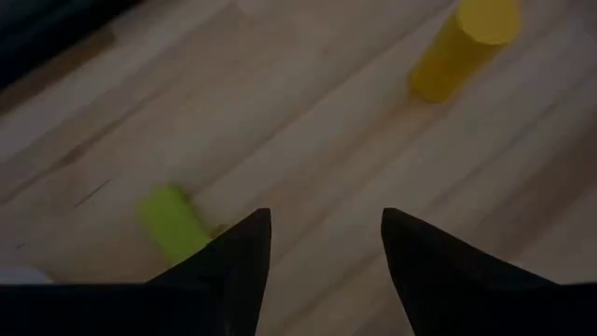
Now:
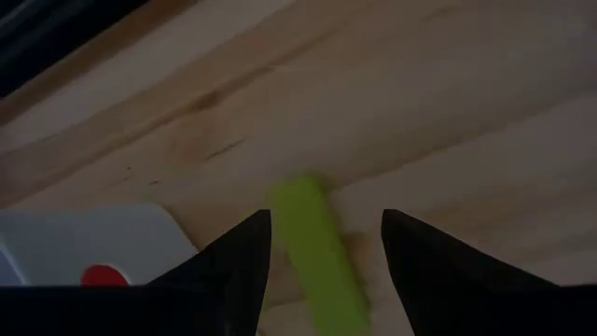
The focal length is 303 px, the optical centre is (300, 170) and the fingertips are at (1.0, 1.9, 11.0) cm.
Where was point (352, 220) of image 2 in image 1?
[214, 215]
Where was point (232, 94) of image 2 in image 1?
[96, 144]
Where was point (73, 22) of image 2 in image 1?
out of view
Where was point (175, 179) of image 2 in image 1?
[45, 234]
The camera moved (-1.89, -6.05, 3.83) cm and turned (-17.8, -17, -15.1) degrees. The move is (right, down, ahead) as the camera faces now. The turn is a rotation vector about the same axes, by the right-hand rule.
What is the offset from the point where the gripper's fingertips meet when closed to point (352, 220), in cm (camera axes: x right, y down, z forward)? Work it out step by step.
Match in image 1: (214, 215)
Lens distortion: small
Corrected for the turn = (214, 215) rotated by (17.8, 17, 15.1) degrees = (309, 109)
Disparity in y = 109 - 220 = -111 px
Pixels from centre = 109 - 170 = -61 px
Depth = (focal length * move down - pixels from centre * move ahead) / disparity = (303 * (-6.05) - (-61) * 3.83) / (-111) = (-1833.15 - (-233.63)) / (-111) = -1599.52 / (-111) = 14.4 cm
Right of the camera = (x - centre x) * depth / focal length = (352 - 300) * 14.4 / 303 = 2.5 cm
Down from the camera = (y - centre y) * depth / focal length = (220 - 170) * 14.4 / 303 = 2.4 cm
From the fingertips = (right, down, depth) - fingertips = (2.5, 2.4, 14.4) - (1.0, 1.9, 11.0) = (1.5, 0.5, 3.4) cm
Would closing now pinch that exact spot? no
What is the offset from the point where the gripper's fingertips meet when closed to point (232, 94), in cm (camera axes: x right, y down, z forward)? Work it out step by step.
Match in image 1: (96, 144)
Lens distortion: small
Corrected for the turn = (96, 144) rotated by (17.8, 17, 15.1) degrees = (219, 14)
Disparity in y = 14 - 94 = -80 px
Pixels from centre = 14 - 170 = -156 px
Depth = (focal length * move down - pixels from centre * move ahead) / disparity = (303 * (-6.05) - (-156) * 3.83) / (-80) = (-1833.15 - (-597.48)) / (-80) = -1235.67 / (-80) = 15.4 cm
Right of the camera = (x - centre x) * depth / focal length = (232 - 300) * 15.4 / 303 = -3.5 cm
Down from the camera = (y - centre y) * depth / focal length = (94 - 170) * 15.4 / 303 = -3.9 cm
From the fingertips = (right, down, depth) - fingertips = (-3.5, -3.9, 15.4) - (1.0, 1.9, 11.0) = (-4.5, -5.8, 4.4) cm
Would closing now pinch that exact spot? no
